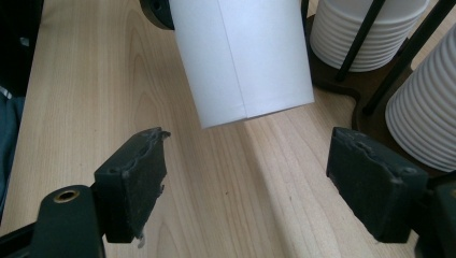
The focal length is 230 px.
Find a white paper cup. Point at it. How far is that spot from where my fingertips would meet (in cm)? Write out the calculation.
Where the fingertips would meet: at (245, 142), depth ≈ 11.2 cm
White paper cup: at (241, 40), depth ≈ 8.4 cm
Ahead = object depth − fingertip depth = 8.4 − 11.2 = -2.8 cm
Right of the fingertips ≈ -0.4 cm
Down from the fingertips ≈ -3.9 cm
Straight-line distance = √(ahead² + right² + down²) = √((-2.8)² + (-0.4)² + (-3.9)²) = 4.8 cm
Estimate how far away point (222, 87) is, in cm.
8.9
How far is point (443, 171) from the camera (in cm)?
15.6
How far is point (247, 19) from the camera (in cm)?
8.4
